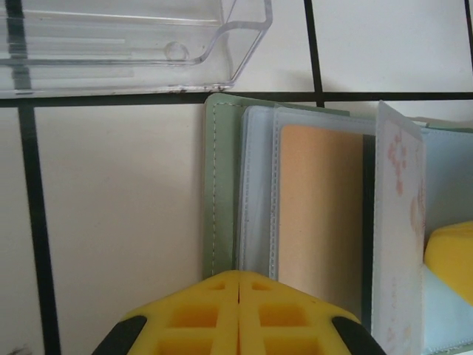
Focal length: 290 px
> Is the gripper located right or left of the sleeve leaf at <398, 222> in the camera view?
left
> Which way along the image's horizontal axis does the tan-gold credit card at <321, 207> need to go to meet the sleeve leaf at <398, 222>? Reply with left or right.
right
> Does the gripper undershoot the sleeve leaf at <398, 222> with its fingertips when it advances 3cm in its pointing direction? Answer yes or no.
No
